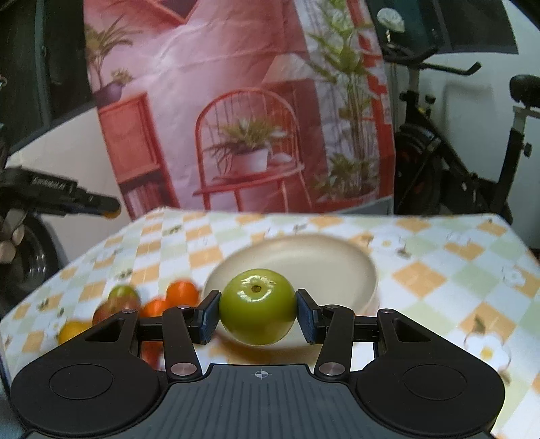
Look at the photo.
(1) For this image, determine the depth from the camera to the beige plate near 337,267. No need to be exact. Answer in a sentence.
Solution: The camera is separated from the beige plate near 337,267 by 0.30 meters.
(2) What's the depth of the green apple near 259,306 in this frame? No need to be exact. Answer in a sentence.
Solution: The distance between the camera and the green apple near 259,306 comes out to 0.12 meters.
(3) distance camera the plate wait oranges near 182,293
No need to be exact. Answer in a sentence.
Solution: Judging by eye, the plate wait oranges near 182,293 are 0.29 meters from the camera.
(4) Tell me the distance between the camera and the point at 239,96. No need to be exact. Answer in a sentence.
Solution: From where the picture was taken, the point at 239,96 is about 0.84 meters away.
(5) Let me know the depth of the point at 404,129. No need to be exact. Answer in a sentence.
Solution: The distance from the camera to the point at 404,129 is 1.03 meters.
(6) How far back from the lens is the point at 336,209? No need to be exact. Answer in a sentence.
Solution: From the viewpoint of this photo, the point at 336,209 is 1.14 meters away.
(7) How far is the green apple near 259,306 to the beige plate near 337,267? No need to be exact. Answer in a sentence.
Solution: Taking depth into account, the green apple near 259,306 and the beige plate near 337,267 are 0.20 meters apart.
